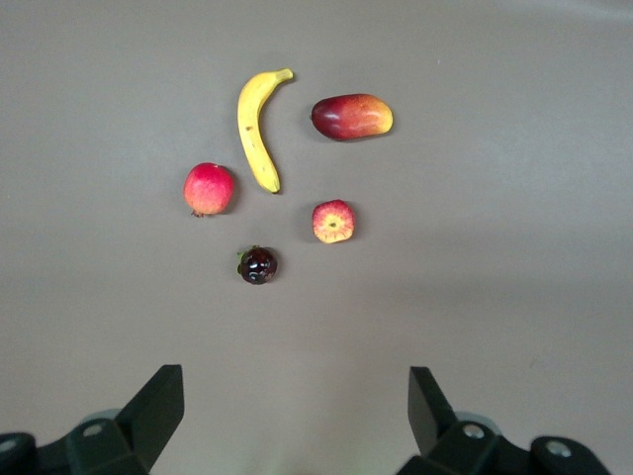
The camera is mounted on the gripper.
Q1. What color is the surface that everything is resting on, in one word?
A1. Gray

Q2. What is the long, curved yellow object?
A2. A banana

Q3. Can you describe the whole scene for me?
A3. Five pieces of fruit or fruit-like objects are spread out on a plain gray surface, including a yellow banana, several reddish items and a small dark one with a green top. Two black gripper fingers reach in from the bottom corners of the view.

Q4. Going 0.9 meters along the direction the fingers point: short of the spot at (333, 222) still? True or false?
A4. false

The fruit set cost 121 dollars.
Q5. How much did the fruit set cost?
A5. The fruit set cost 121 dollars.

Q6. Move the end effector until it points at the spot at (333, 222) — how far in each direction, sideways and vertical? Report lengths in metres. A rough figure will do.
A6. 0.03 meters to the right and 0.06 meters up in the tool frame.

